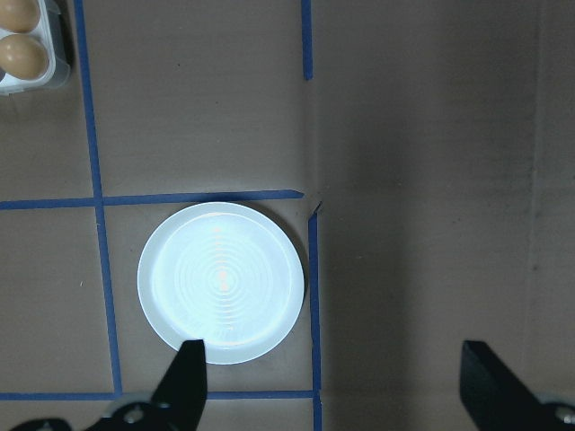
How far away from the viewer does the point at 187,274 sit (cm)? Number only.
46.4

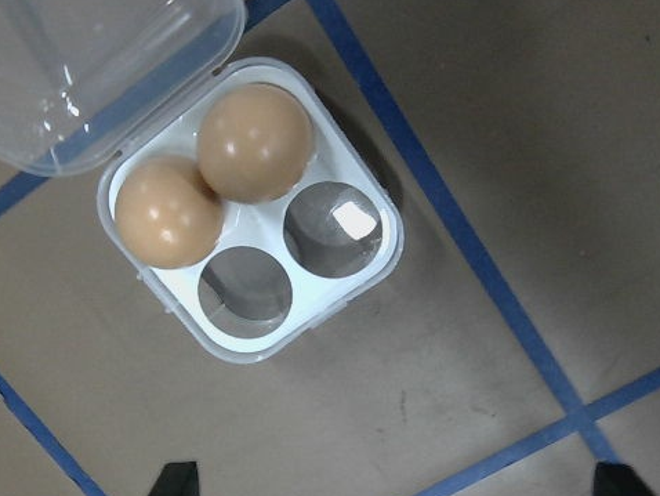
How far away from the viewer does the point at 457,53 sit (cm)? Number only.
26.6

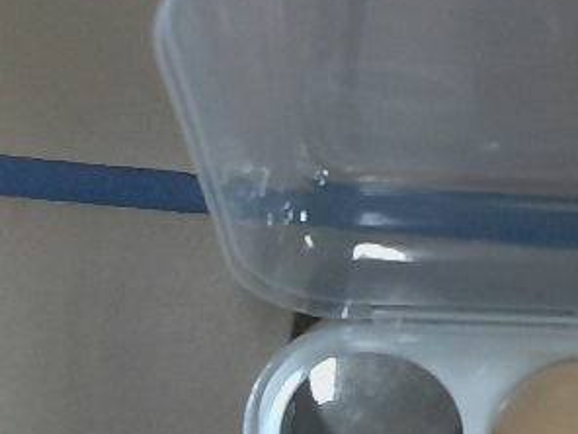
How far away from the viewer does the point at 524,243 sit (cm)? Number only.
21.5

